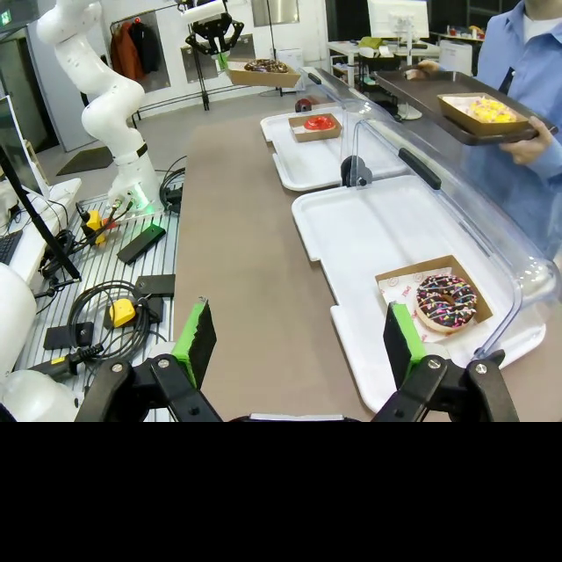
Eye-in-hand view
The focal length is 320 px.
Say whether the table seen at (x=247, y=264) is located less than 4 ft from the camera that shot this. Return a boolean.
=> True
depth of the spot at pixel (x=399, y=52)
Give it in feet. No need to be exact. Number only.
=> 9
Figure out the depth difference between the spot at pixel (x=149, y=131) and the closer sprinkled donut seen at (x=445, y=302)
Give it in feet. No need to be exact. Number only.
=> 11
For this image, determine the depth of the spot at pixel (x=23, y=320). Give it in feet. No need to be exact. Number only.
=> 1
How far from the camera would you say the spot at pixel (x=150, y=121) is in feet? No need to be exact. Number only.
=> 13
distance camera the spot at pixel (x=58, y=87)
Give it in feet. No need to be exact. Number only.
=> 11
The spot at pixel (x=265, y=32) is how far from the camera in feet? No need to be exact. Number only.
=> 13
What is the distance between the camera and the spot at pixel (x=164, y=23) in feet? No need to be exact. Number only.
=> 11
